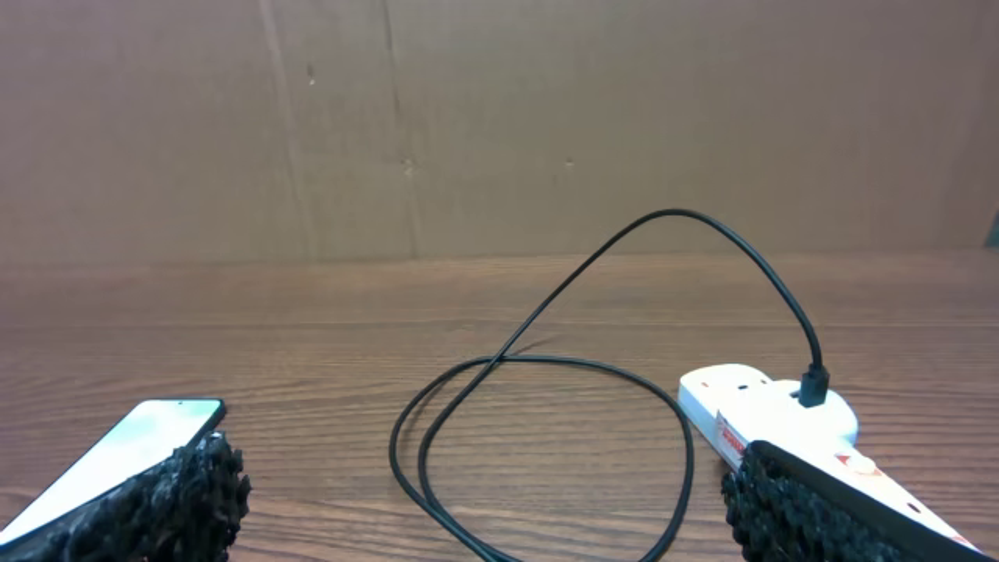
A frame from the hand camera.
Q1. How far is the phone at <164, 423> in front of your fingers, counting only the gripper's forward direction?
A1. 23 cm.

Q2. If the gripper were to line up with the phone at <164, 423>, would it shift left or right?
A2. Left.

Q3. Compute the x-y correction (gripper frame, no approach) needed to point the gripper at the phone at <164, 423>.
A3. 25 cm left and 19 cm down.

